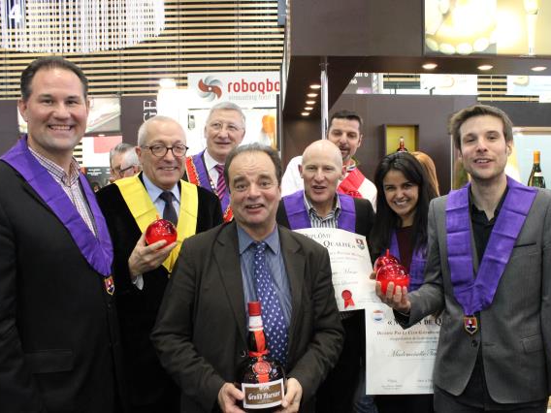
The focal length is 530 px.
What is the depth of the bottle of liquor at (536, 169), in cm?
513.7
